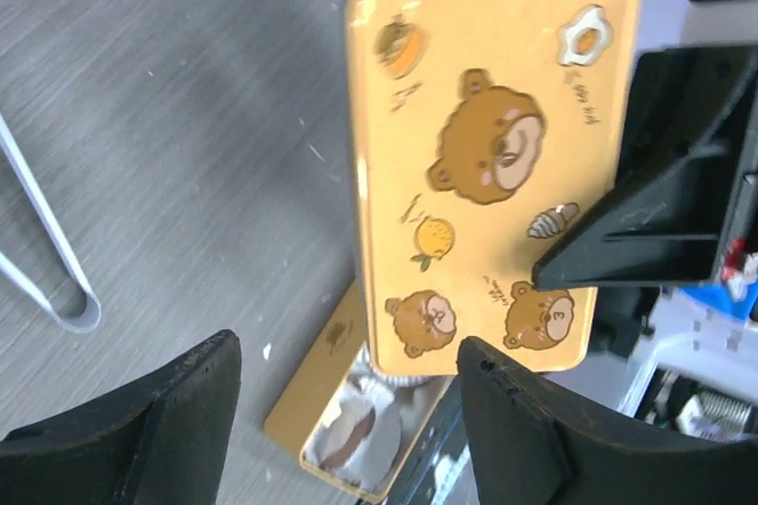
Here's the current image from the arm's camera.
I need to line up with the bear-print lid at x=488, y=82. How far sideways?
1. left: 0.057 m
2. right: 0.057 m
2.
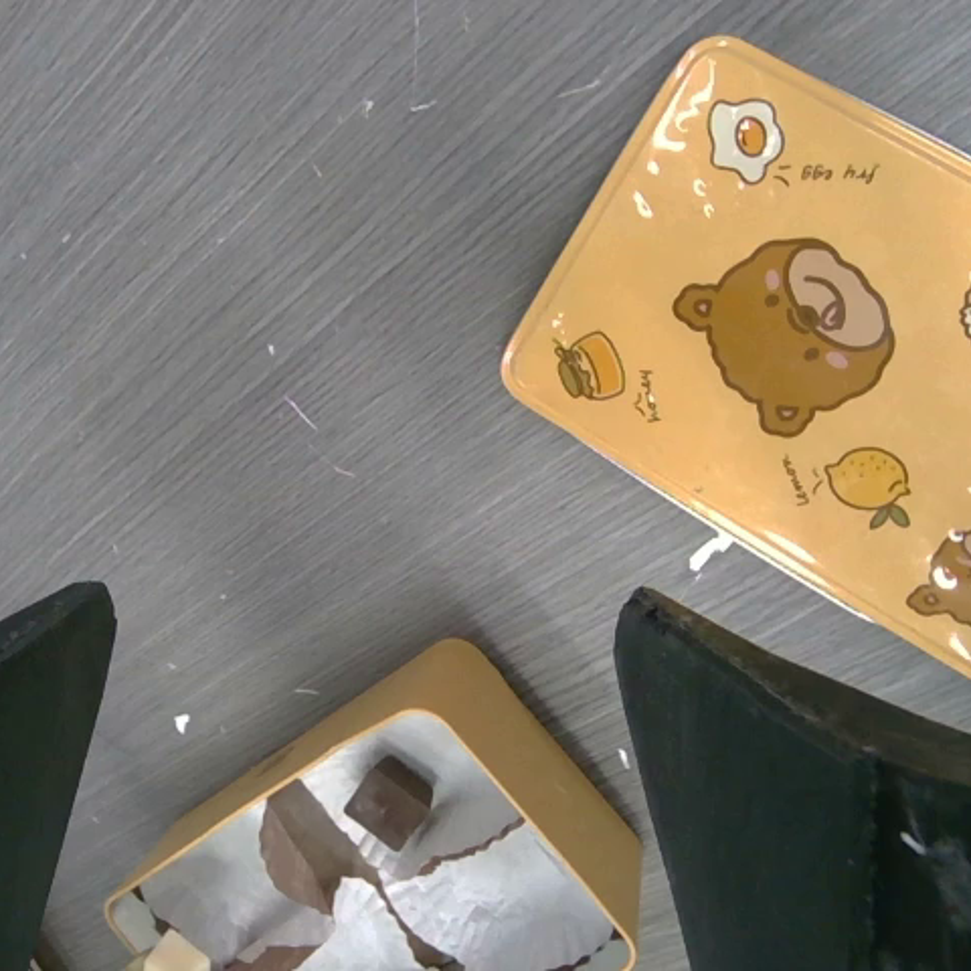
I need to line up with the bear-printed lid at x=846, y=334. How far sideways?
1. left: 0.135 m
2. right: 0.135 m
2.
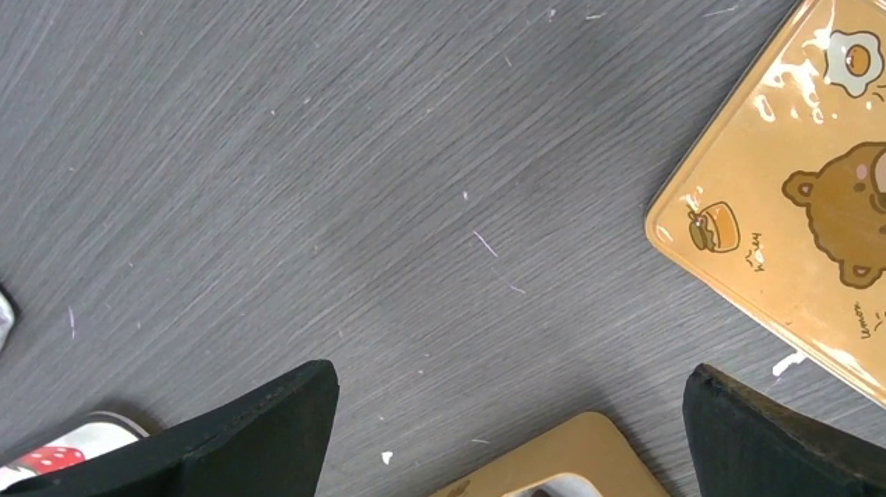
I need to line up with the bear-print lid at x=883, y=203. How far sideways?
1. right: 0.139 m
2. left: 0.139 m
1.
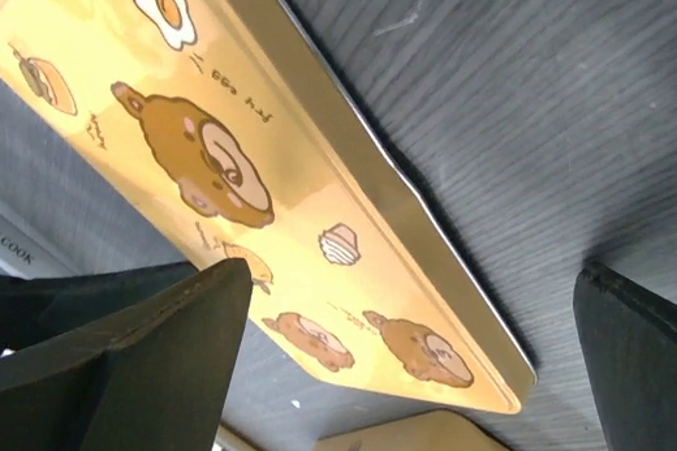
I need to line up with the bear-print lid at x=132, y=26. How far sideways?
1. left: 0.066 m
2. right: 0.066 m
1.
